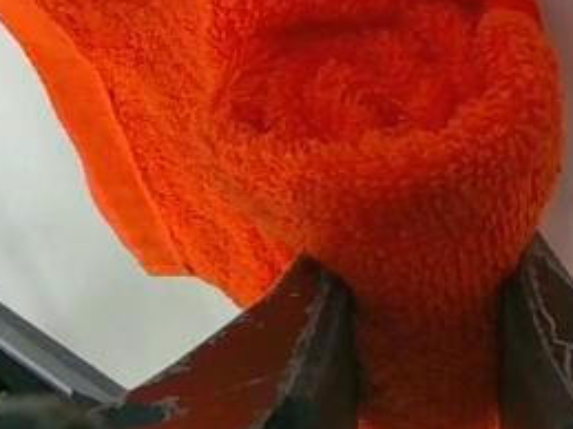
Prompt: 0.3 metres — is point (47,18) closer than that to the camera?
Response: Yes

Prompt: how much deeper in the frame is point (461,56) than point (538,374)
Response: 0.036 metres

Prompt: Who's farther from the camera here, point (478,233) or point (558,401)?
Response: Point (478,233)

